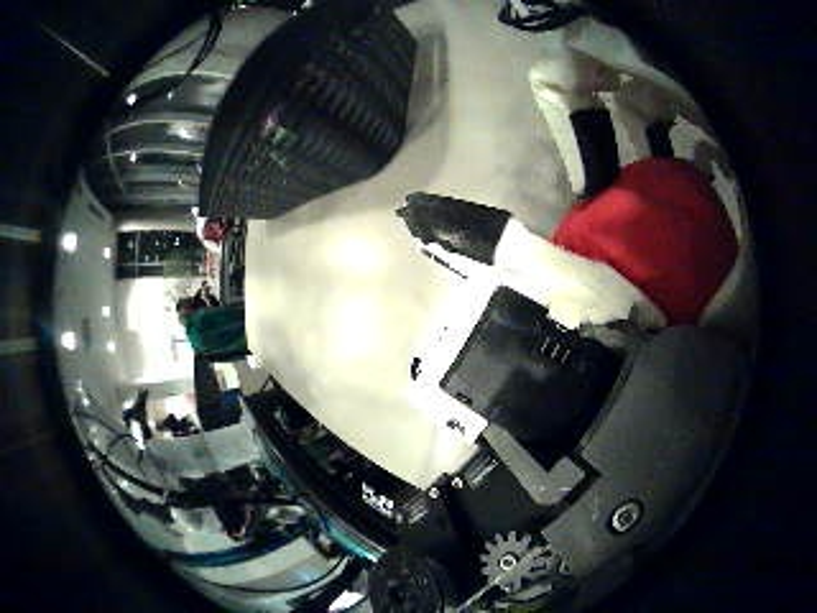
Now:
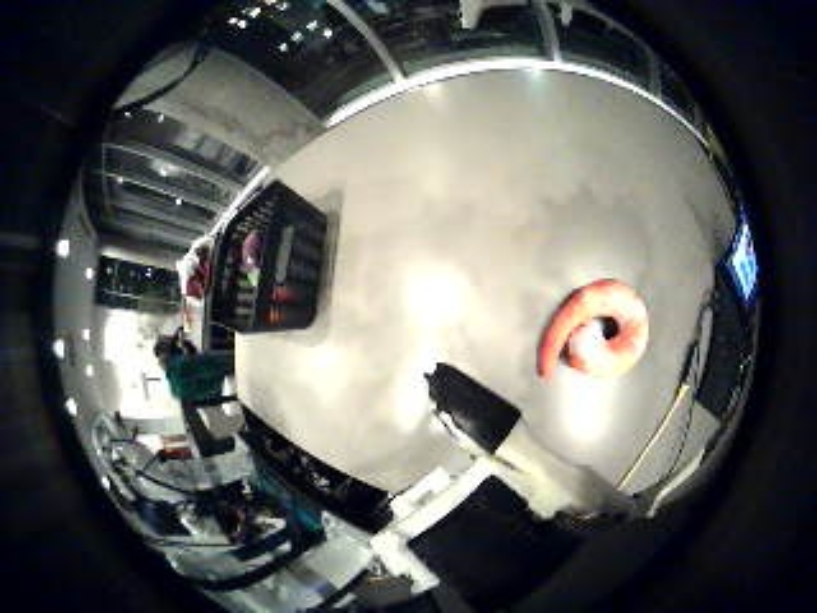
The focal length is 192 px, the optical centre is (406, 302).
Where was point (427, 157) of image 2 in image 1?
out of view
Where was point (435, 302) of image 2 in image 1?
out of view
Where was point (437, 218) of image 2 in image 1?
out of view
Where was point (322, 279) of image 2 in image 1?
[418, 91]
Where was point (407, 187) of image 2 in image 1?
out of view
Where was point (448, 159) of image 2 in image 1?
out of view
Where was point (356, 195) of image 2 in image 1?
[465, 26]
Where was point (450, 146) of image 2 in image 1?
out of view
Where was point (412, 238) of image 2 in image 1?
out of view
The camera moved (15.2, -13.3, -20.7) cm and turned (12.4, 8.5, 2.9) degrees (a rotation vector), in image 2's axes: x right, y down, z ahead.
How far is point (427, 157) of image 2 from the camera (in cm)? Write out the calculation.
Match in image 1: out of view, so can't triangulate
Depth by eye ~ 30.6 cm
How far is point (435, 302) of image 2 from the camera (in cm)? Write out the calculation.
Match in image 1: out of view, so can't triangulate
Depth by eye ~ 27.0 cm
